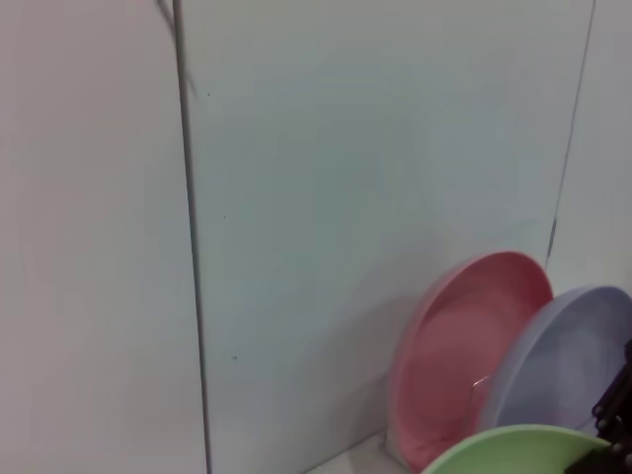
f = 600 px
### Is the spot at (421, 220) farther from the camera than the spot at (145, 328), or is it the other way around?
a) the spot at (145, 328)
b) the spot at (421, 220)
b

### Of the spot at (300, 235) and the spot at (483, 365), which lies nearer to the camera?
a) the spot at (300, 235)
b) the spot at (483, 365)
a

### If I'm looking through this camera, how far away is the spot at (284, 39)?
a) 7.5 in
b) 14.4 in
b

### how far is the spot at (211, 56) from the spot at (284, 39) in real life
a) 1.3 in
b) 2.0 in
b

